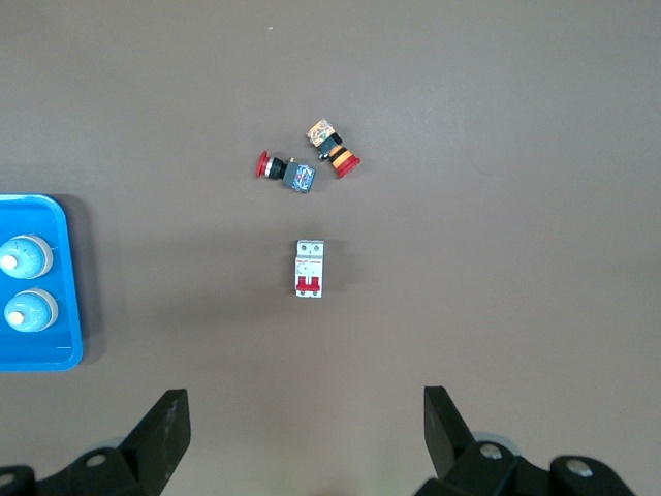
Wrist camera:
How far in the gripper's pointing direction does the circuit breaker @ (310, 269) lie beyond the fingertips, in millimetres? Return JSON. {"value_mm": 367}
